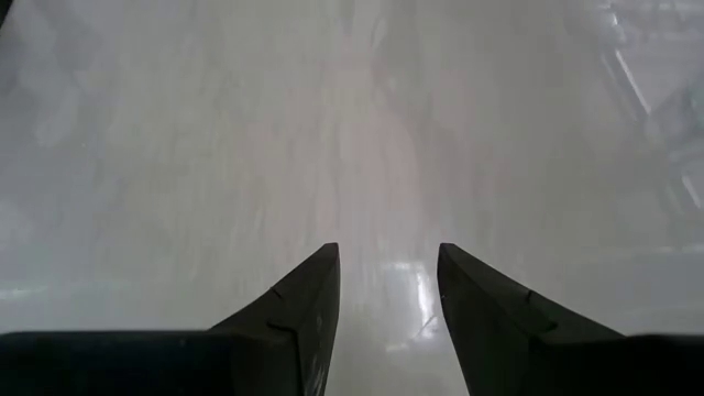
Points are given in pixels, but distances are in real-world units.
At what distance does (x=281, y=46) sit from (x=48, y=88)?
0.136 metres

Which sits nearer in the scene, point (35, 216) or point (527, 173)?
point (35, 216)

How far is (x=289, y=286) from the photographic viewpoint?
7.5cm

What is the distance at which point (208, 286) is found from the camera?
167 millimetres

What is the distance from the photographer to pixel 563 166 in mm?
219

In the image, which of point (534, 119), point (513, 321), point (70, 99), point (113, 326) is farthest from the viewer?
point (534, 119)

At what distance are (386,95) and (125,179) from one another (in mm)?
157

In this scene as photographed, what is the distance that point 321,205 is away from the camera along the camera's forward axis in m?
0.191

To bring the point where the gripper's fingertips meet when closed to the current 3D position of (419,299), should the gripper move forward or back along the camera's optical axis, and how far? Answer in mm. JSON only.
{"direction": "forward", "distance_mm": 66}

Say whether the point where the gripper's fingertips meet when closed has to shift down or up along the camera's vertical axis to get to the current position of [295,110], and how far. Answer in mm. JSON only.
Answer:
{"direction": "up", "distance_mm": 73}

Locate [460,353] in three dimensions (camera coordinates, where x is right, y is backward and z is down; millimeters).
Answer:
(26, -88, 38)

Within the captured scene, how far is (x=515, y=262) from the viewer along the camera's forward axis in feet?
0.620

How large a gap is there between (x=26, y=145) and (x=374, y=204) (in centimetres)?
18.7

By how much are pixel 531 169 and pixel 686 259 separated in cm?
9.8

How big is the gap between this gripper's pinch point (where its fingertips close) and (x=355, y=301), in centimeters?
7.0

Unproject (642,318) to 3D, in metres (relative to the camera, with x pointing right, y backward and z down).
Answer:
(0.149, -0.183, 0.061)

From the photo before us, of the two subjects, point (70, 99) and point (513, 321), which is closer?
point (513, 321)

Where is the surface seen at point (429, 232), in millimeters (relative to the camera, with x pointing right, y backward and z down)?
(39, -191, 17)

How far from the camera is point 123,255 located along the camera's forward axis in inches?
6.65

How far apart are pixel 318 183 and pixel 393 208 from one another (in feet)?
0.142

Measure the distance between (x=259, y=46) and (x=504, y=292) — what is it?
22.1 cm

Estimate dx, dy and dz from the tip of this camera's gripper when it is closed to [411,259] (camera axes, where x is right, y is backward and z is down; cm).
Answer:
(1.8, -7.5, 1.2)

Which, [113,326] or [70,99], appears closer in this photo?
[113,326]

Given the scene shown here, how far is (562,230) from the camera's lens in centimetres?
20.0

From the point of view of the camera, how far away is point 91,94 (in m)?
0.204

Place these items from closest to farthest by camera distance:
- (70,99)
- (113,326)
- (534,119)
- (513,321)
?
1. (513,321)
2. (113,326)
3. (70,99)
4. (534,119)

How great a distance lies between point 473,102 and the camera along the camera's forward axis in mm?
233
